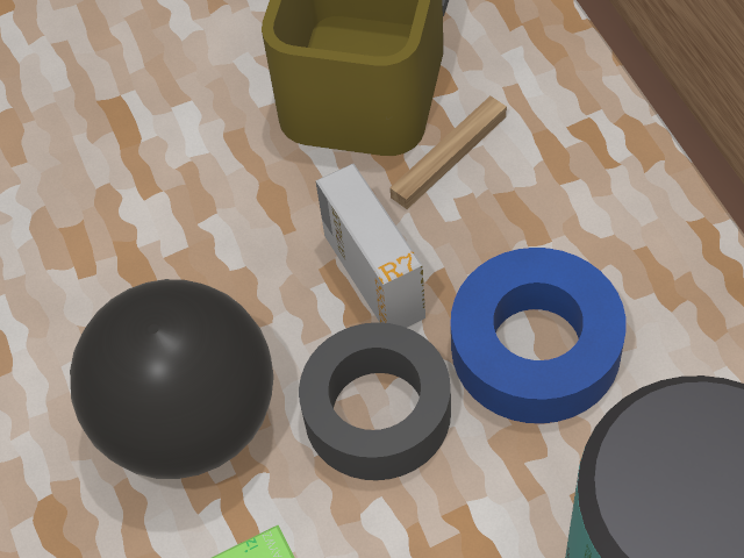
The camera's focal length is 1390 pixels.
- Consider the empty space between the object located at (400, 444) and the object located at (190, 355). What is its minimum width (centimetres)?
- 1 cm.
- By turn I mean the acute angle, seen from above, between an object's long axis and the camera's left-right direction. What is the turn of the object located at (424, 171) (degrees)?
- 47 deg.
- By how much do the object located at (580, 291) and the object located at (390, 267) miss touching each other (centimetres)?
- 1 cm.
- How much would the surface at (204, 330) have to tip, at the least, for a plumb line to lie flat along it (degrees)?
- 65 deg.
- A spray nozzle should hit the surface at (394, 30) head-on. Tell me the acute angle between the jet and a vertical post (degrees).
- 0 deg.
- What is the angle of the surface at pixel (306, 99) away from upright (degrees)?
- 0 deg.
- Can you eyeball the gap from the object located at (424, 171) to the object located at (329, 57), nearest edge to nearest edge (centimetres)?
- 1 cm.
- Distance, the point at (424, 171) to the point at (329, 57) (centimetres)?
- 6 cm.
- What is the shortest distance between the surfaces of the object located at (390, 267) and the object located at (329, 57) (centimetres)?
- 3 cm.
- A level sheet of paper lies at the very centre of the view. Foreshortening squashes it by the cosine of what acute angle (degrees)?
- 32 deg.
